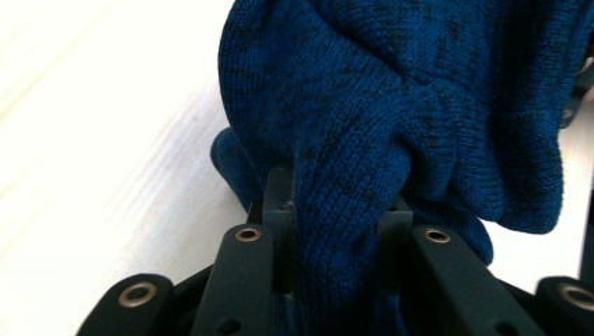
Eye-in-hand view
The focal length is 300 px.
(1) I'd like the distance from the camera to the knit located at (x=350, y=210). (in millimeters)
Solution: 70 millimeters
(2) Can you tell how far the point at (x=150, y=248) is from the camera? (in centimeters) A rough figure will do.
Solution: 18 centimeters
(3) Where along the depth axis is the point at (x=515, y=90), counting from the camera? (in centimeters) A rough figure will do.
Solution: 9 centimeters
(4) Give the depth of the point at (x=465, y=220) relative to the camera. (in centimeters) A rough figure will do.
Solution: 10 centimeters
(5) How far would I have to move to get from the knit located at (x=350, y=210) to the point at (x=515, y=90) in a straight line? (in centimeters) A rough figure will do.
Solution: 7 centimeters
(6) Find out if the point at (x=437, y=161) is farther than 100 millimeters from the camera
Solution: no
